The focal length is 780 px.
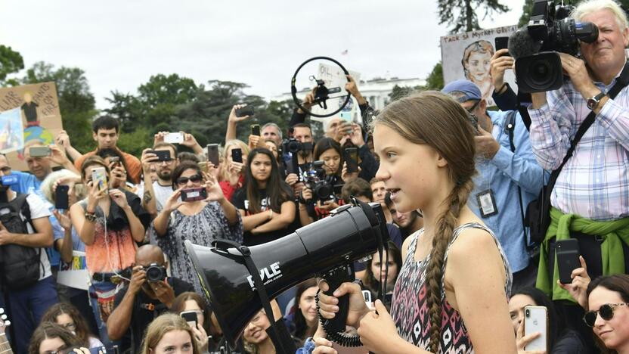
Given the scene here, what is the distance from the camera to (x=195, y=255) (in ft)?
8.59

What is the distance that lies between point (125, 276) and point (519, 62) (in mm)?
4043

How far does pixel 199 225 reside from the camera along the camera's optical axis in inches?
265

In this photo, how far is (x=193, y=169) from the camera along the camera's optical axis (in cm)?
685

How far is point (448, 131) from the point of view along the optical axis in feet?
7.88

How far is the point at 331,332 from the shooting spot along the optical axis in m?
2.66

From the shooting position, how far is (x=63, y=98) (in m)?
55.8

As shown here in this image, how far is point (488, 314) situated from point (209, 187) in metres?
4.68

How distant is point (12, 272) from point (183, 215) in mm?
1675

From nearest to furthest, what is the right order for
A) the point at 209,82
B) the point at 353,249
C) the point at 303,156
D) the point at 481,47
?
the point at 353,249, the point at 303,156, the point at 481,47, the point at 209,82

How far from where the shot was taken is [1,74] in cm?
4150

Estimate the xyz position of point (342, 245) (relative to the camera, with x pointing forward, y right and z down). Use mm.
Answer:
(2588, 92, 228)

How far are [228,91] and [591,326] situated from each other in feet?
85.3

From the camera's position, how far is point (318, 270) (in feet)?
8.54

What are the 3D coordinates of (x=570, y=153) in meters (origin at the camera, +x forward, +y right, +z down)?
(4.37, 1.44, -0.13)

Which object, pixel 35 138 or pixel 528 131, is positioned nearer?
pixel 528 131

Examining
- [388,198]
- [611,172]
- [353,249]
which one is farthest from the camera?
[388,198]

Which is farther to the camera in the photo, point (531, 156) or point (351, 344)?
point (531, 156)

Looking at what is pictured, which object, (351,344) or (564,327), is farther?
(564,327)

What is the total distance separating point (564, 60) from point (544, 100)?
1.00 ft

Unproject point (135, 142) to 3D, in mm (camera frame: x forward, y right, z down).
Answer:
(41875, -9632, -1853)

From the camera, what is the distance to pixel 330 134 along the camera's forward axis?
9016 mm

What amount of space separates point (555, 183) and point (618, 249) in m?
0.50
